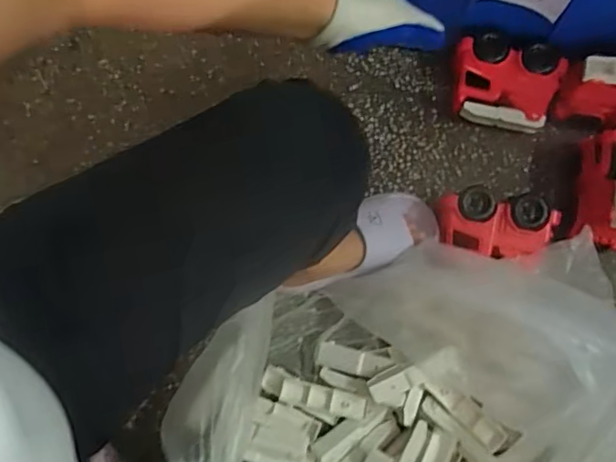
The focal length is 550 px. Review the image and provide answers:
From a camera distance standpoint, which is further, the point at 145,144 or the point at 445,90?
the point at 445,90

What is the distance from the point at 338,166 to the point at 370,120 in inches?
15.22

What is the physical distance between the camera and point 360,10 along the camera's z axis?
44.5cm

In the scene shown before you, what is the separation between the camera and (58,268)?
17.72 inches

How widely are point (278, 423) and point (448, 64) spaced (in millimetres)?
579

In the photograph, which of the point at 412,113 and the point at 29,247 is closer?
the point at 29,247

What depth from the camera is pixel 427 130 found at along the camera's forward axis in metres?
0.83

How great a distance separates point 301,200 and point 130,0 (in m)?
0.21

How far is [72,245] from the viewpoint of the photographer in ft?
1.48

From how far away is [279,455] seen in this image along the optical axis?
0.68m

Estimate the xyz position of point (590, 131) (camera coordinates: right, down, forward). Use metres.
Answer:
(0.416, -0.146, 0.787)

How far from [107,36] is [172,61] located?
11.4 centimetres

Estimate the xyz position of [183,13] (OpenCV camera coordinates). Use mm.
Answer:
(-82, -144, 365)

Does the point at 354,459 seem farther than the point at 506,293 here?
Yes

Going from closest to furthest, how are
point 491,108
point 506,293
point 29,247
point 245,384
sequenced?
point 29,247
point 506,293
point 245,384
point 491,108

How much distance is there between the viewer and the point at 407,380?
0.67 m

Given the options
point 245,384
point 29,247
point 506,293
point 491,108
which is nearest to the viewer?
point 29,247

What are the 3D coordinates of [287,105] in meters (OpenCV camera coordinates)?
(-0.016, -0.102, 0.444)

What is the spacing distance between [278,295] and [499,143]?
0.40 metres

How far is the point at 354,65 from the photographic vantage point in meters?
0.85

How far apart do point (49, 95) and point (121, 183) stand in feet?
1.74

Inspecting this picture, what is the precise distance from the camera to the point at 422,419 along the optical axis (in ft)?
2.23

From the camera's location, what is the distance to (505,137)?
0.82m
